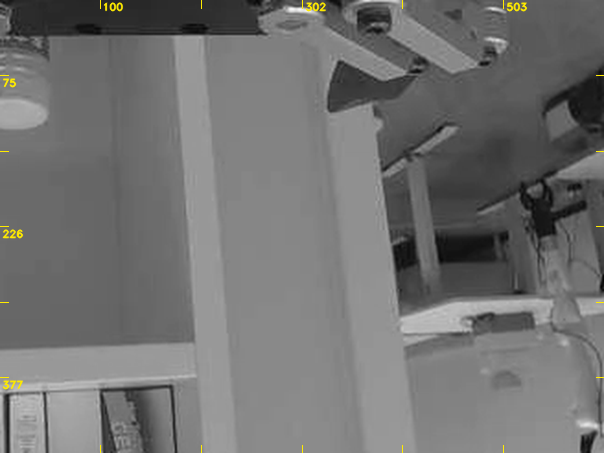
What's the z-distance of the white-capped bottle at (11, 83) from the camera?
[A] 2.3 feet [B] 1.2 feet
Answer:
[B]
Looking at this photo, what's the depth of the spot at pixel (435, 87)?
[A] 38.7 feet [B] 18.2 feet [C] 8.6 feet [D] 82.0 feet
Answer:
[C]
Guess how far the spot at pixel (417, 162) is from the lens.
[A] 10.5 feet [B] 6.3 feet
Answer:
[A]
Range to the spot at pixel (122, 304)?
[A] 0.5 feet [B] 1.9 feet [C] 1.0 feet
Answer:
[B]
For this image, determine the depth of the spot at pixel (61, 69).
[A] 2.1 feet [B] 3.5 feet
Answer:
[A]
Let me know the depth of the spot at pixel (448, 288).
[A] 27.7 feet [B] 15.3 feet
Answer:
[B]
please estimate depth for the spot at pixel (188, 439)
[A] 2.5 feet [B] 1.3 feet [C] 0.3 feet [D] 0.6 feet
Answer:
[B]
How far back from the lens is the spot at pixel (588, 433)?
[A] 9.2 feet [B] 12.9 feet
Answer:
[A]
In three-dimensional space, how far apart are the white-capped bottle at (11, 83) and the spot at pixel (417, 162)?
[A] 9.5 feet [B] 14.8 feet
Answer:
[A]
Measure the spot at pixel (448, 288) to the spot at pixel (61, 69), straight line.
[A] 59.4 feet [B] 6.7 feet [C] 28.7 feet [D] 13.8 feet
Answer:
[D]
